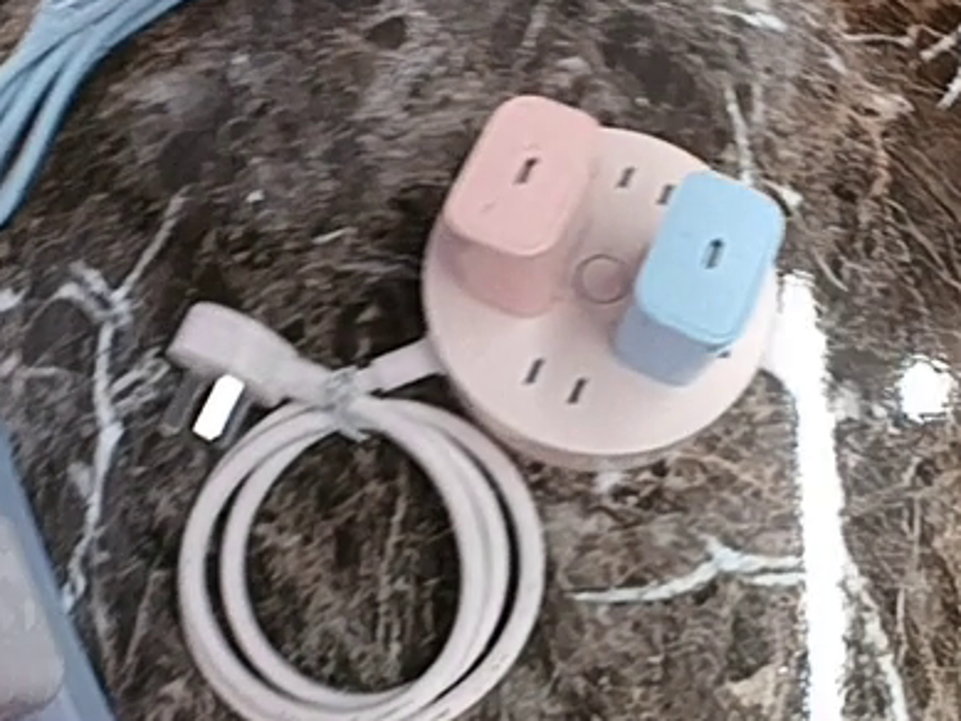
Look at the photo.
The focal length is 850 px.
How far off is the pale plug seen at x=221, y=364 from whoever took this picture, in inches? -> ~9 in
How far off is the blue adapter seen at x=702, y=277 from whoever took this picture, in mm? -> ~190 mm
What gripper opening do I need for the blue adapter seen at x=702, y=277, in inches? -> ~1 in
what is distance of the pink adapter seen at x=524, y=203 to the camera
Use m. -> ~0.19 m
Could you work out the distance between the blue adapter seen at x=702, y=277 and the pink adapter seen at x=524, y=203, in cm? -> ~4 cm
